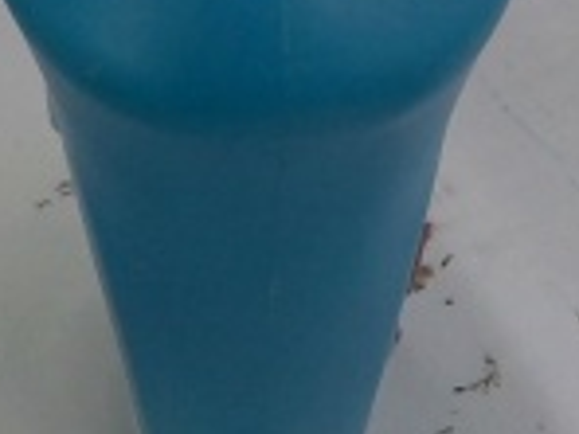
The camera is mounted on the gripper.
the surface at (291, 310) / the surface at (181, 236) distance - 0.02 m
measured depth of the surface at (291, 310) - 0.10 m
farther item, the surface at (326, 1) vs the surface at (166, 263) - The surface at (166, 263)
